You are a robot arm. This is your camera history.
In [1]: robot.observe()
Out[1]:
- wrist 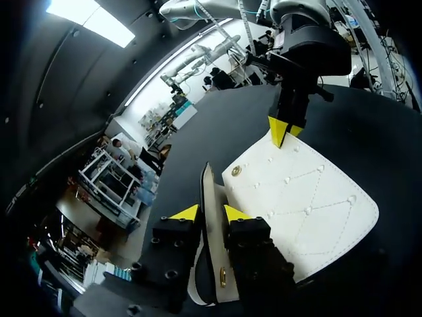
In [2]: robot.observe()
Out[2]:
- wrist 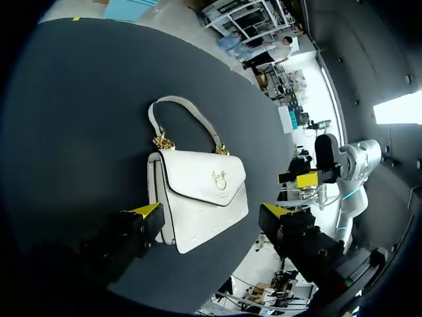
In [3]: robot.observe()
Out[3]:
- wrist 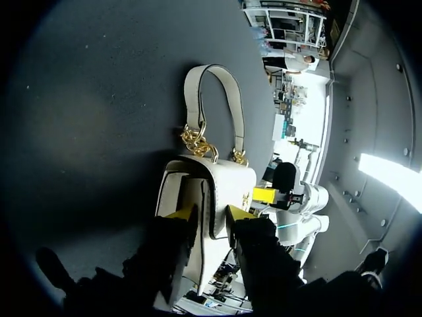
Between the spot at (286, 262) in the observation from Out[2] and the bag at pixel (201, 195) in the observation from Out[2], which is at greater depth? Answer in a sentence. Out of the spot at (286, 262) in the observation from Out[2] and the bag at pixel (201, 195) in the observation from Out[2], the one further from the camera is the spot at (286, 262) in the observation from Out[2].
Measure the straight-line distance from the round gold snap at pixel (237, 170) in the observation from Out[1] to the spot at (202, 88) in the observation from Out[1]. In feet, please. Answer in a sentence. The 3D distance between the round gold snap at pixel (237, 170) in the observation from Out[1] and the spot at (202, 88) in the observation from Out[1] comes to 18.7 ft.
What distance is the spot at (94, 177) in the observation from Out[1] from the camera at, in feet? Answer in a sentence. The estimated depth of the spot at (94, 177) in the observation from Out[1] from the camera is 8.1 ft.
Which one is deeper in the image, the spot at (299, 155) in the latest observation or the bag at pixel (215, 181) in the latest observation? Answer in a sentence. Checking the bag at pixel (215, 181) in the latest observation against the spot at (299, 155) in the latest observation, the farther from the camera turns out to be the spot at (299, 155) in the latest observation.
